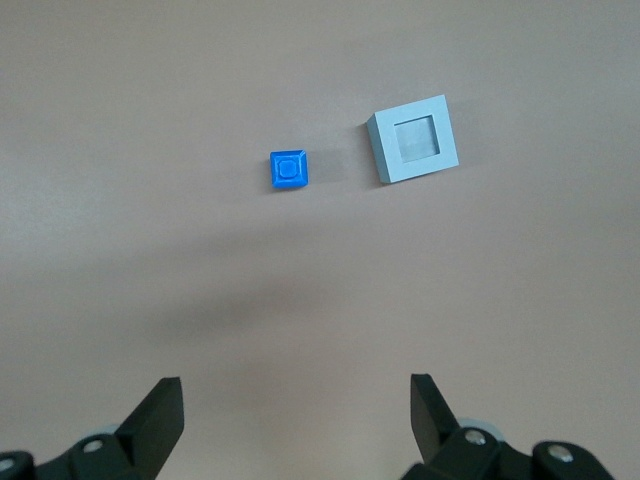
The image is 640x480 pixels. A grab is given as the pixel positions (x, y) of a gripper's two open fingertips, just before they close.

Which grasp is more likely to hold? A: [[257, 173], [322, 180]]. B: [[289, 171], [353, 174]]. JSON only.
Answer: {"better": "A", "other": "finger_hits_object"}

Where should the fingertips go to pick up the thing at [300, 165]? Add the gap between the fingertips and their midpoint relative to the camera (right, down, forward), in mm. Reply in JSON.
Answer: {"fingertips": [[265, 170], [314, 168]], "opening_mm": 65, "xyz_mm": [-45, -93, 505]}

